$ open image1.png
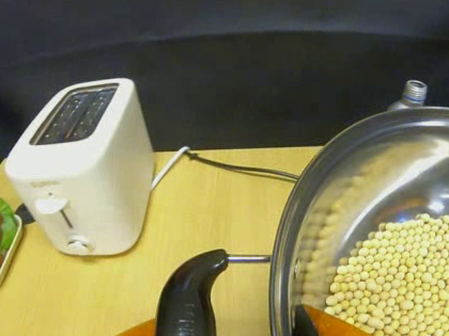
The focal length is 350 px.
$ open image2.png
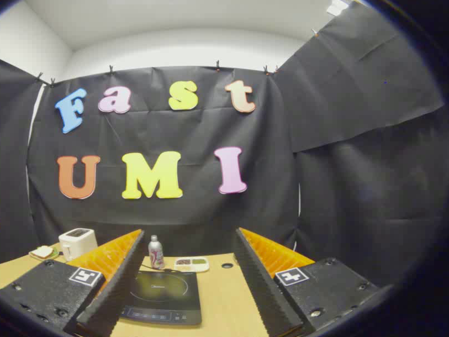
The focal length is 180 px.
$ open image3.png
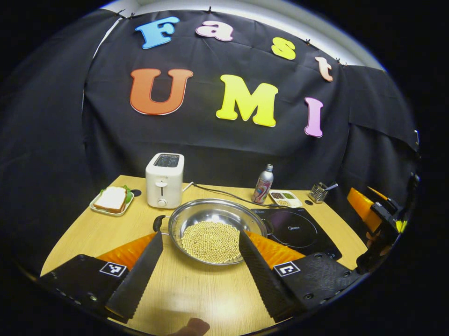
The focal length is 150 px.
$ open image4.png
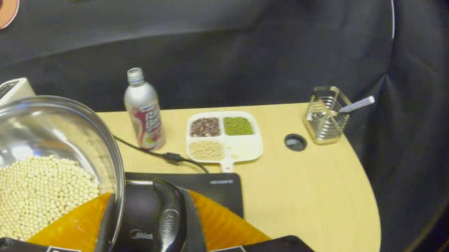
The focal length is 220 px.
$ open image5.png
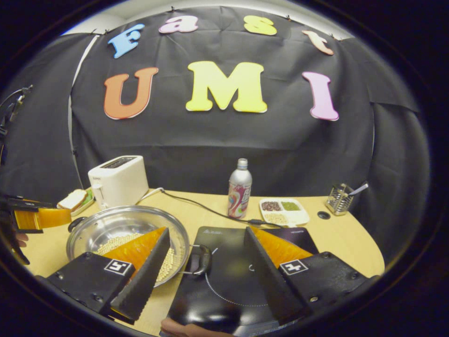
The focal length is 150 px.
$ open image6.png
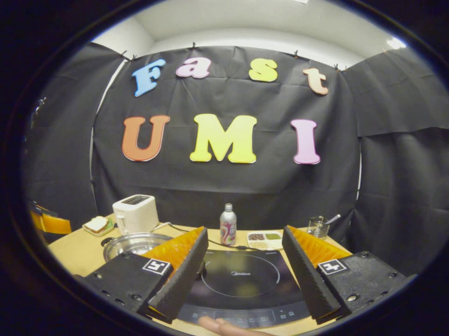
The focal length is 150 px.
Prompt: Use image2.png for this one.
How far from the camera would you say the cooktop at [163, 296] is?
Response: About 39.5 cm.

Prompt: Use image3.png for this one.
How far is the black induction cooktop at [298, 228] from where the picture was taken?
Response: Close to 39.7 cm.

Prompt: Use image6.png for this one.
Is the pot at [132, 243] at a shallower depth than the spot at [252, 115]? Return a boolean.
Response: True

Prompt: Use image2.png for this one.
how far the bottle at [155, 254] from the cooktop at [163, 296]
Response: About 29.2 cm, straight-line.

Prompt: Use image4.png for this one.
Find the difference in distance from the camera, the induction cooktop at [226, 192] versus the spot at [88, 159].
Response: Estimated 13.9 cm.

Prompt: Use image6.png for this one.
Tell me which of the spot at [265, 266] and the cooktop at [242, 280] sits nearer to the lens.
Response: Should be the cooktop at [242, 280].

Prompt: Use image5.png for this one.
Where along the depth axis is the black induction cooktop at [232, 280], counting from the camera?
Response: About 18.2 cm from the camera.

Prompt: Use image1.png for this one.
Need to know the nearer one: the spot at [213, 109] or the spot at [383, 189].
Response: Going with the spot at [383, 189].

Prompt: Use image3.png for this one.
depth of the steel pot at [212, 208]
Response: Approximately 43.4 cm.

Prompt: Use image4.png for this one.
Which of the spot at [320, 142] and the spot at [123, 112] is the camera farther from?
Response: Farther: the spot at [123, 112]

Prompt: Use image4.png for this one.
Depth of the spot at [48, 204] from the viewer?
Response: Somewhere near 14.7 cm.

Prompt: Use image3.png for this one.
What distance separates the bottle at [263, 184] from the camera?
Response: The depth is 54.9 cm.

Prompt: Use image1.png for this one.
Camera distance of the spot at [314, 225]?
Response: About 17.6 cm from the camera.

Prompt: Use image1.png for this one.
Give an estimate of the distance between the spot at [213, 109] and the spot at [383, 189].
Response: About 38.0 cm apart.

